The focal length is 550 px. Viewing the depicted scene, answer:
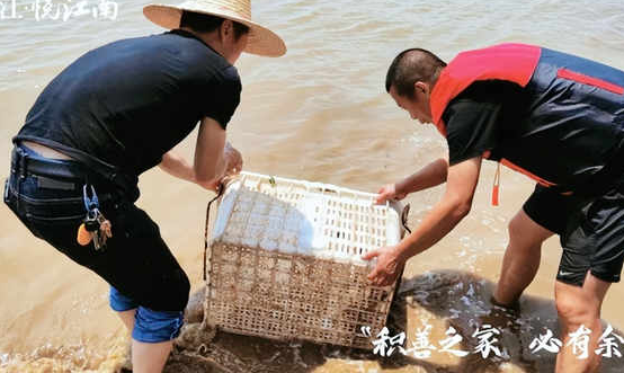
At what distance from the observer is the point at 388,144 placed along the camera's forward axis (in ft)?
16.0

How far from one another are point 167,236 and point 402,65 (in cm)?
211

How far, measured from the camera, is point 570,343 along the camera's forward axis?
2.38m

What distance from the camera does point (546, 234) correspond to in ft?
9.28

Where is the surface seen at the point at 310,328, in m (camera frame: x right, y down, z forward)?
(-0.01, 0.69, 2.68)

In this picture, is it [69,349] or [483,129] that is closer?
[483,129]

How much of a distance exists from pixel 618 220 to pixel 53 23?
6.76m

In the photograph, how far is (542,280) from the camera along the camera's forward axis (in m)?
3.36

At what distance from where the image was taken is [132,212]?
199 centimetres

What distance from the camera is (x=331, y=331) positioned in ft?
8.79

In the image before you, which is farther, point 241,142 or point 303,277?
point 241,142

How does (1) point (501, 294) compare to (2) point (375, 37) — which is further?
(2) point (375, 37)

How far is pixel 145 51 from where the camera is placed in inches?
73.4

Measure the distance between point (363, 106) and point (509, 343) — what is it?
308 cm

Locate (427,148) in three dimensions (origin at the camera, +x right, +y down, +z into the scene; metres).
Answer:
(1.03, -0.34, 4.89)

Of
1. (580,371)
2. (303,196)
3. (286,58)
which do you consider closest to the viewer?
(580,371)

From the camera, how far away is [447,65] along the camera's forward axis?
2.26m

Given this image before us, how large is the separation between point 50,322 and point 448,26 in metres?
6.25

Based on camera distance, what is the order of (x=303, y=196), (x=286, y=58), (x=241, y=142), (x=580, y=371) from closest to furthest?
(x=580, y=371), (x=303, y=196), (x=241, y=142), (x=286, y=58)

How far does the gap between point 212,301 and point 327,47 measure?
466 centimetres

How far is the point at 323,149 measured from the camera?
15.6 ft

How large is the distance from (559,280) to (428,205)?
5.58 ft

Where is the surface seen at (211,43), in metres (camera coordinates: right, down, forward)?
(-0.38, -0.54, 2.07)
